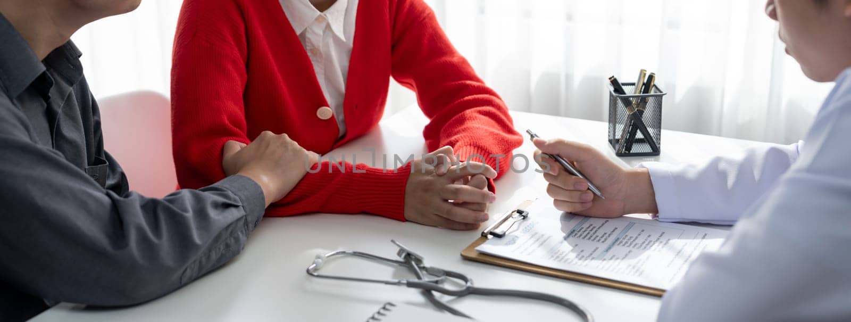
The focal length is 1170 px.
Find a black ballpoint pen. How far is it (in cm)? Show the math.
Pixel: (568, 167)
Edges: (526, 130), (605, 198)
Span in pixels = sqrt((605 - 526)^2 + (198 - 130)^2) = 104 px
Physical span: about 12.7 cm
Distance = focal length * physical span / span in pixels = 1170 * 12.7 / 104 = 142.9 cm
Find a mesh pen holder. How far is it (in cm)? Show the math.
Pixel: (628, 124)
Edges: (634, 83), (636, 156)
Span in pixels = sqrt((636 - 634)^2 + (156 - 83)^2) = 73 px
Physical span: about 10.3 cm
Distance = focal length * physical span / span in pixels = 1170 * 10.3 / 73 = 165.1 cm
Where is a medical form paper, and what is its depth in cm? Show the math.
Pixel: (605, 245)
Edges: (479, 245), (716, 249)
Span in pixels = sqrt((716 - 479)^2 + (249 - 245)^2) = 237 px
Physical span: about 27.0 cm
Distance = focal length * physical span / span in pixels = 1170 * 27.0 / 237 = 133.3 cm
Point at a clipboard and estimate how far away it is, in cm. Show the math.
Pixel: (509, 263)
Edges: (480, 236), (660, 296)
Span in pixels = sqrt((660 - 480)^2 + (296 - 236)^2) = 190 px
Physical span: about 21.6 cm
Distance = focal length * physical span / span in pixels = 1170 * 21.6 / 190 = 133.0 cm
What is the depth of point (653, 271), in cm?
127.1
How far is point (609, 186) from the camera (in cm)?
143.2
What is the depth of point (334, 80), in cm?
180.4
